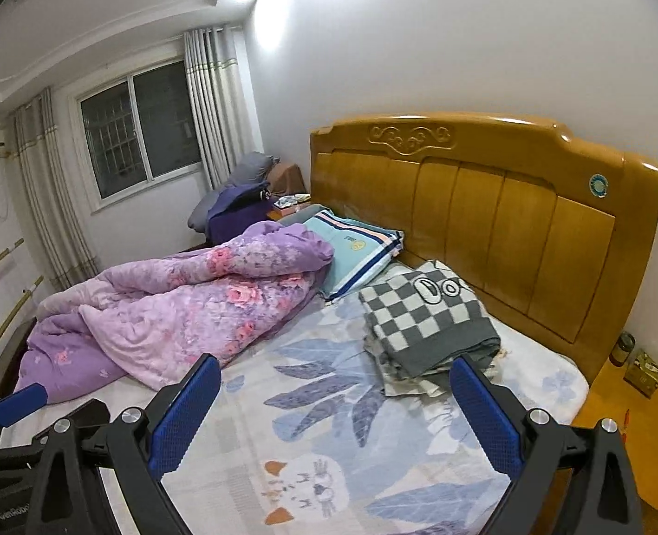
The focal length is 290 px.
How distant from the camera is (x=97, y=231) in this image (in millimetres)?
2719

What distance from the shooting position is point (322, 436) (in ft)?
1.91

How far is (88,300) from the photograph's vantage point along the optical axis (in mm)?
1216

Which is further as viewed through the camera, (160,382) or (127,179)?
(127,179)

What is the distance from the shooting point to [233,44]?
8.124ft

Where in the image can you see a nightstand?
(635, 420)

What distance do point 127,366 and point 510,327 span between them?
1.31m

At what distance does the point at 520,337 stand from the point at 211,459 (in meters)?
0.91

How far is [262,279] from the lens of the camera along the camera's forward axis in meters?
0.96

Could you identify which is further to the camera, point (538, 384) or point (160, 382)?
point (160, 382)

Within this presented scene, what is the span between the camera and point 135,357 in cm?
81.9

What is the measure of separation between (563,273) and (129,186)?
4.01 m

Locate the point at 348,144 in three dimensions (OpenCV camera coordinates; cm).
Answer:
(10.5, -67.1, 145.5)

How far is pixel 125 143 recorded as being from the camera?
264.9 cm

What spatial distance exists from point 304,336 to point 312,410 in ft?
0.96

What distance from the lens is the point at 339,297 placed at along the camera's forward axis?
1.05m

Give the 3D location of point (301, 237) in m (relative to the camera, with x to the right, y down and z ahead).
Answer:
(-0.097, -0.104, 0.990)

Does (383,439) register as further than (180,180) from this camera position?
No
